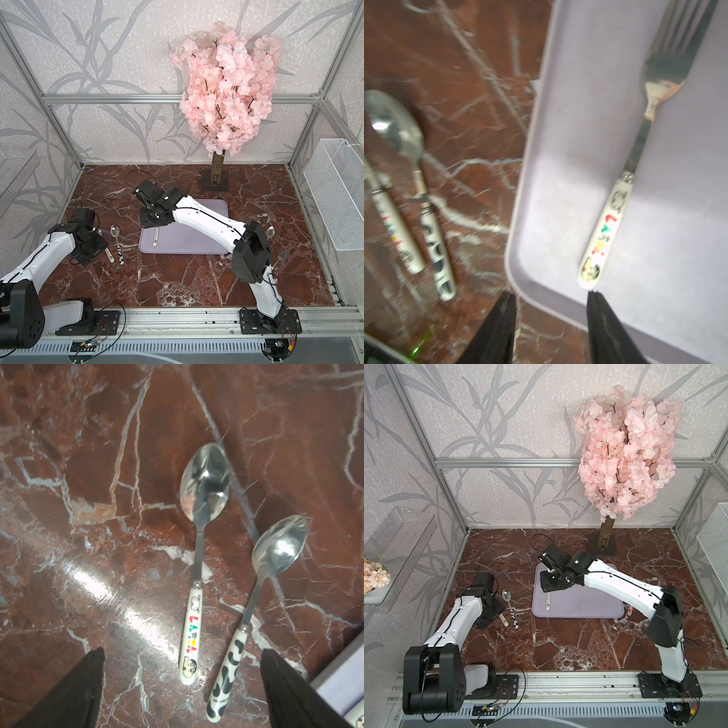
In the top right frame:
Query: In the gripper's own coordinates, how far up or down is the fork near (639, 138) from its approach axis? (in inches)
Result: up by 2.2
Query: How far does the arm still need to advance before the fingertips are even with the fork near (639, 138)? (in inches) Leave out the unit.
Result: 2.4
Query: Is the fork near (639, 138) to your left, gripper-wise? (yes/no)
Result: No.
